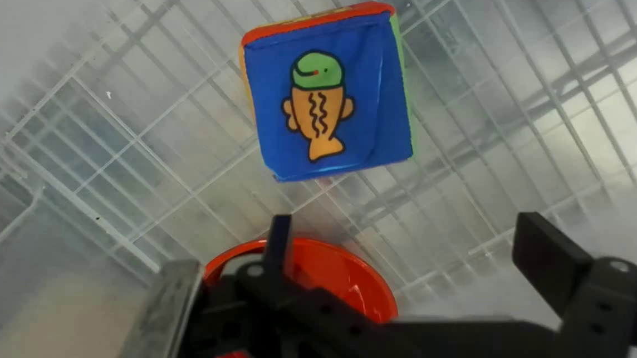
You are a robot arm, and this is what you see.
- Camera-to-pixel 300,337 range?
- 92 millimeters
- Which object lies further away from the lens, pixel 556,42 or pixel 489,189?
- pixel 489,189
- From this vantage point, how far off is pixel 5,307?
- 278 millimeters
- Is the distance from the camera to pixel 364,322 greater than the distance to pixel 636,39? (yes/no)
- no
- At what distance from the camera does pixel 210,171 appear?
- 324 millimeters
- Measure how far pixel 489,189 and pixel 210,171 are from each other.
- 218 millimeters
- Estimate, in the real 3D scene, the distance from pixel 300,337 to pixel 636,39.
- 298 millimeters
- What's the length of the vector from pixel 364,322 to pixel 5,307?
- 294 millimeters
